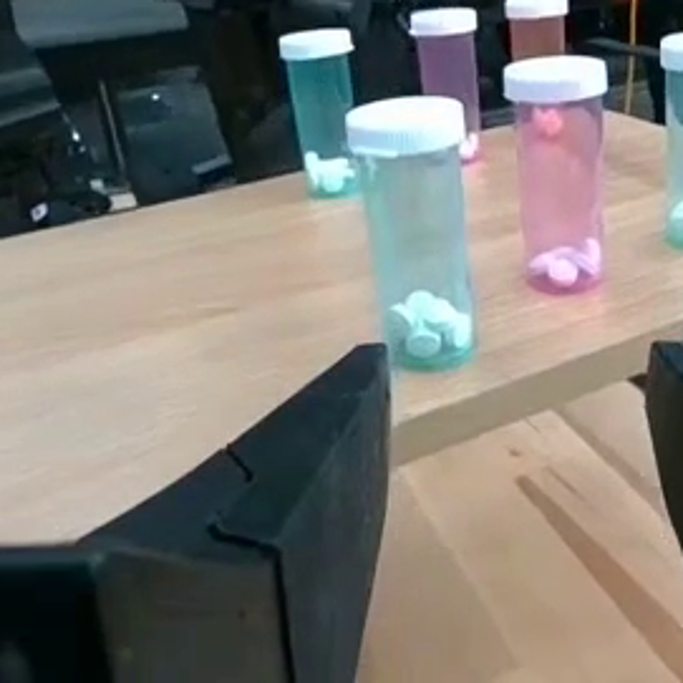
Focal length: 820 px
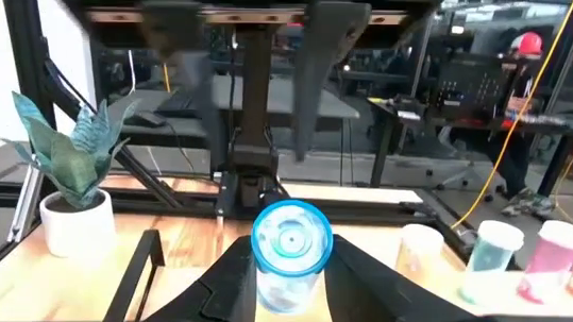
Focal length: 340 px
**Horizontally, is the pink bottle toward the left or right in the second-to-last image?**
Right.

